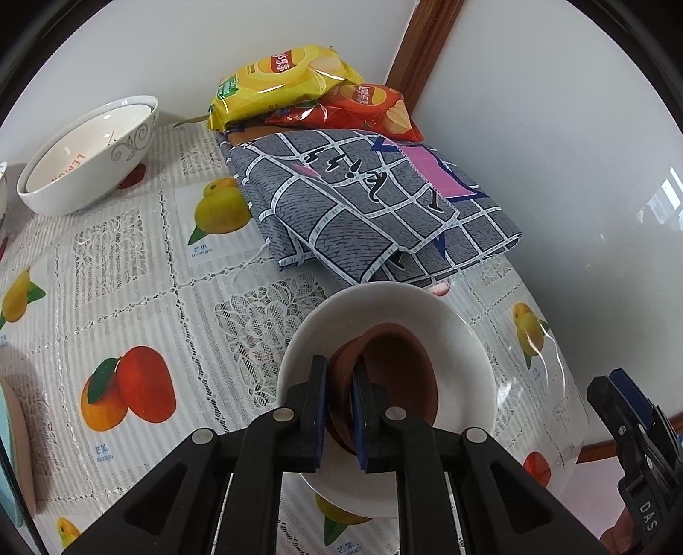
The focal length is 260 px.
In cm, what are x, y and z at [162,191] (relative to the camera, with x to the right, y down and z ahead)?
(-17.0, -10.3, 20.0)

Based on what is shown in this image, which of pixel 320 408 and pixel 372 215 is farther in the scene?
pixel 372 215

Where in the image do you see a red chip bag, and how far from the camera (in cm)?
(366,106), 26.4 cm

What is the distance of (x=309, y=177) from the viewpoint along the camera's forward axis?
180 mm

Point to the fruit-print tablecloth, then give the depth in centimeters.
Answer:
(127, 278), 15.6 centimeters

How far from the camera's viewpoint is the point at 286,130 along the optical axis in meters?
0.285

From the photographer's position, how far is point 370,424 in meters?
0.068

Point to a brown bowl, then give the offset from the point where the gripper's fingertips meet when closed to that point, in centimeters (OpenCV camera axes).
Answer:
[396,376], offset (3.1, 0.6, 0.0)

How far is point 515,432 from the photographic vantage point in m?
0.176

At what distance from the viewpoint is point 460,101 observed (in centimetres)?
33.5

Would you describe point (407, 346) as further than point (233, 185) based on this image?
No

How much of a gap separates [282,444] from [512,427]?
8.75 inches

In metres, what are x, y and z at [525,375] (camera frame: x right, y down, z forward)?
(0.192, 0.080, 0.209)

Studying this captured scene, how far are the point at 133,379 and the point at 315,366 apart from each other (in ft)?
0.424

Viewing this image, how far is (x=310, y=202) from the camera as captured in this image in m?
0.157

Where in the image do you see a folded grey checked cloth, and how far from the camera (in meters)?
(363, 200), 0.210 meters

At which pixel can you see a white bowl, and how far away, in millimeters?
(465, 341), 142 millimeters

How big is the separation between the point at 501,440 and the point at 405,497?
0.198 m

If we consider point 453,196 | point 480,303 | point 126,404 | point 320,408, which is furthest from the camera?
point 453,196

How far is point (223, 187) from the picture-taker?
21.2cm

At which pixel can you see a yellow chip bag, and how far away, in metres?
(281, 81), 0.217 metres

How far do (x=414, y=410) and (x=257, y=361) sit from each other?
0.099 m

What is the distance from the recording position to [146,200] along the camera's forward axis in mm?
189
